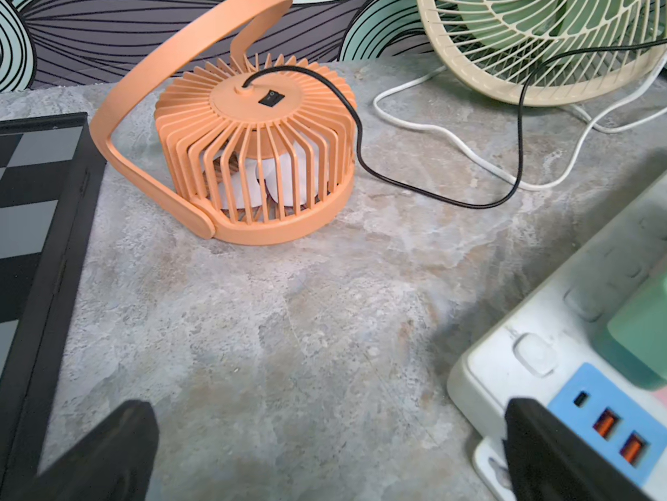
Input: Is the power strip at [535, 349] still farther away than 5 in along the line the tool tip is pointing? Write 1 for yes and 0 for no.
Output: 0
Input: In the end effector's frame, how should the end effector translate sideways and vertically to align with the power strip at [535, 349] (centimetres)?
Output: right by 8.7 cm, down by 3.2 cm
